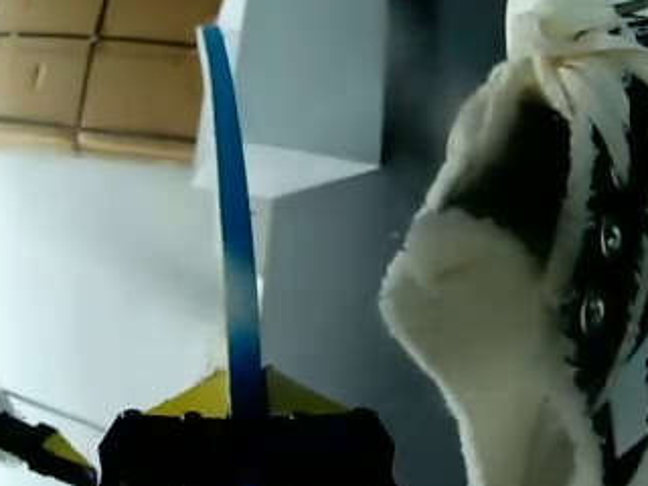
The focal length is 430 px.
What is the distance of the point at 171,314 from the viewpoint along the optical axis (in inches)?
57.80

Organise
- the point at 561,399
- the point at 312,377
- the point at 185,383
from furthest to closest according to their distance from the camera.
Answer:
the point at 185,383, the point at 312,377, the point at 561,399

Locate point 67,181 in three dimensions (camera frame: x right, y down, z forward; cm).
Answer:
(-91.0, -21.7, 132.4)

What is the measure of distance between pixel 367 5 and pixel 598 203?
362 mm

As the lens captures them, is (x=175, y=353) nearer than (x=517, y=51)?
No

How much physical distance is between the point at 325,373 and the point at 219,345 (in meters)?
1.188

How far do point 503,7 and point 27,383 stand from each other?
1.757 metres

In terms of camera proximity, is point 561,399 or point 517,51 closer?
point 561,399

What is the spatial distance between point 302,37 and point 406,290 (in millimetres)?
290

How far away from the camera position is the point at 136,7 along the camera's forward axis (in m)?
1.260

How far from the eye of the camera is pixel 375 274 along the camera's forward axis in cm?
37.0

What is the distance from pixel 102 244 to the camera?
4.512ft

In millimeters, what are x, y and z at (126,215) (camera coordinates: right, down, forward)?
(-696, -93, 1401)

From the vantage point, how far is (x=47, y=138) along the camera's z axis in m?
1.189

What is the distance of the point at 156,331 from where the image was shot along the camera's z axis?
4.766 feet

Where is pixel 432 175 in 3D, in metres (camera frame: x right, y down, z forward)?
(0.080, -0.048, 0.304)

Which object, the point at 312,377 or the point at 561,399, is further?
the point at 312,377

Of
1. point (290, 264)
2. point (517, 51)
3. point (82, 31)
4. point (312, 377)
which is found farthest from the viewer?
point (82, 31)

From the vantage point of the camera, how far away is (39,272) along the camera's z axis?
4.256 feet

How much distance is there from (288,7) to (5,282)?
4.909 feet

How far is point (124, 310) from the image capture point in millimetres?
1410

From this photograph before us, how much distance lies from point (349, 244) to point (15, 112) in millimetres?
1364

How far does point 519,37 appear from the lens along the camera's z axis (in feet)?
0.380
